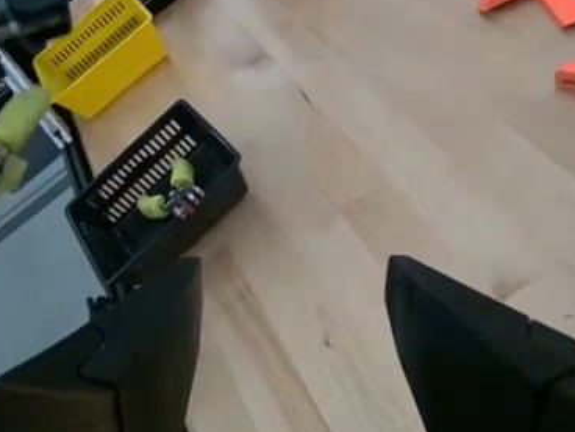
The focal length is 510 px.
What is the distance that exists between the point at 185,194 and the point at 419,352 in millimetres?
328

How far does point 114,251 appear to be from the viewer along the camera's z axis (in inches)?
18.20

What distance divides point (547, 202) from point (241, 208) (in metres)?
0.24

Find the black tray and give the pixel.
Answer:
(152,196)

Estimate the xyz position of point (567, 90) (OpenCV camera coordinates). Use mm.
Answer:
(208, -94, 387)

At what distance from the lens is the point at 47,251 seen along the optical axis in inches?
70.89

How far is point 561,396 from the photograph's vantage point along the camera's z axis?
59 millimetres

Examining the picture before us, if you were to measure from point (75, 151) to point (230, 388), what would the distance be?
1.167 ft

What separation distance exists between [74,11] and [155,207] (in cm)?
48.2

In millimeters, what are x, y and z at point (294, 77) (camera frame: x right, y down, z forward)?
(6, -138, 502)

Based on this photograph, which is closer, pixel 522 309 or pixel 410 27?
pixel 522 309

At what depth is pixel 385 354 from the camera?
0.35m

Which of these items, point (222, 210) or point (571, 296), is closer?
point (571, 296)

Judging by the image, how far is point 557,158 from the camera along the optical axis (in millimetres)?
367

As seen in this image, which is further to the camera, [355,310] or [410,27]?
[410,27]

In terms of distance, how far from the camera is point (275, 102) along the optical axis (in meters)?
0.49

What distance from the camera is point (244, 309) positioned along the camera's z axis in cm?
40.7

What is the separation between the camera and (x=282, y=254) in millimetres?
416
